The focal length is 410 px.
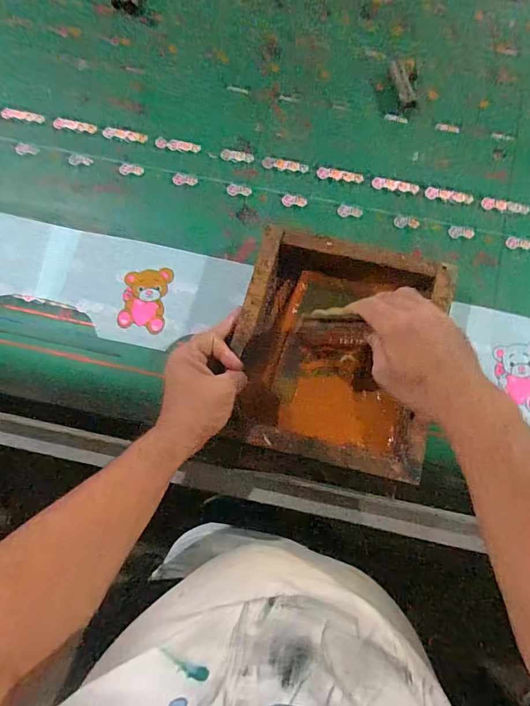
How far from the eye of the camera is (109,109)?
1.986ft

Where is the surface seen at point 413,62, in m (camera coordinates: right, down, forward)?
(0.215, -0.423, 0.602)

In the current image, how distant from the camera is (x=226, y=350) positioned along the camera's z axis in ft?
1.498

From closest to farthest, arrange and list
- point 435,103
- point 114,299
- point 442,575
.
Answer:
1. point 442,575
2. point 114,299
3. point 435,103

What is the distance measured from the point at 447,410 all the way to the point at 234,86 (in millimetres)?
553

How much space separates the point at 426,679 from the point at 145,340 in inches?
17.16

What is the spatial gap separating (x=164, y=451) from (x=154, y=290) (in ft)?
0.751

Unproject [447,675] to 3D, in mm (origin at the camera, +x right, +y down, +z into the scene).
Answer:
(191, 338, 435)

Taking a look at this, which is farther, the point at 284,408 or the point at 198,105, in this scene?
the point at 198,105

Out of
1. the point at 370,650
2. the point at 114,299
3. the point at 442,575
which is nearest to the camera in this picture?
the point at 370,650

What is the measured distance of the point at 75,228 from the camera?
22.39 inches

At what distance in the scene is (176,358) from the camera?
0.440 metres

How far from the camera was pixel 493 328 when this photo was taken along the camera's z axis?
0.525 metres

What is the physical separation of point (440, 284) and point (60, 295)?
481 mm

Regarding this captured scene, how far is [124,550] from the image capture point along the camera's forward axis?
38.6cm

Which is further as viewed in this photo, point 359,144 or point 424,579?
point 359,144

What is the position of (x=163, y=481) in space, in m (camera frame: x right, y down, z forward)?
(-0.101, 0.127, 0.411)

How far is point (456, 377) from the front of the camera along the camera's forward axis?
1.118 ft

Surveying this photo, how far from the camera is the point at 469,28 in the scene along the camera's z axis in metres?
0.624

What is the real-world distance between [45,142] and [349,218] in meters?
0.446

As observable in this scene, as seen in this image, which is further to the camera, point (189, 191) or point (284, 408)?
point (189, 191)

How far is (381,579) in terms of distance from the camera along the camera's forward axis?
1.649 ft

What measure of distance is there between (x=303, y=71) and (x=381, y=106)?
12.7 cm
